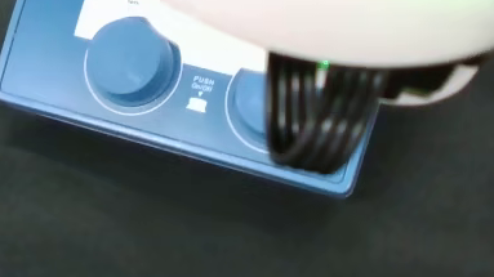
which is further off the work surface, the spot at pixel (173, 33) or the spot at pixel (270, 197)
the spot at pixel (173, 33)
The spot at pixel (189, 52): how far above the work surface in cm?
3.8 centimetres
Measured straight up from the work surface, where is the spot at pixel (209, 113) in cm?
3.0 centimetres
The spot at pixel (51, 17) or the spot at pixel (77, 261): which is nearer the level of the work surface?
the spot at pixel (77, 261)
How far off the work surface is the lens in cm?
29.8 centimetres
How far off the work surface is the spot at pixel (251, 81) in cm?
4.4 centimetres
